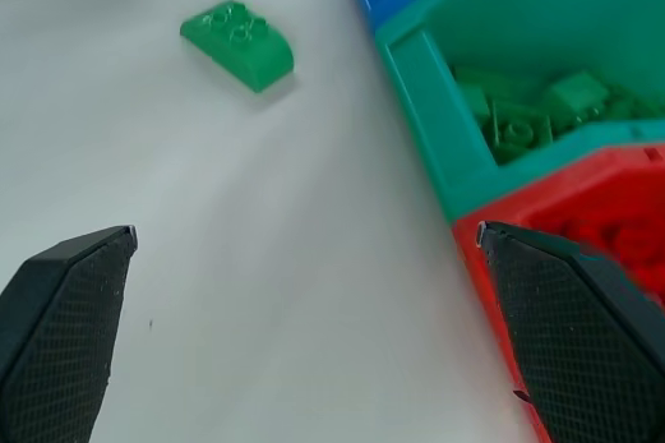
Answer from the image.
Input: Do you know how wide the green block at (235, 36) is, in centimetres? A rough figure will do. Return JSON.
Output: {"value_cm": 3}
Input: Please estimate the real-world length of the green block at (235, 36), taking its longest visible dimension. Report lengths in centimetres. A rough figure will do. Return JSON.
Output: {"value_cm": 6}
Input: The larger block at (453, 26) — depth, in centimetres? A rough figure will do. Return JSON.
Output: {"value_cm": 26}
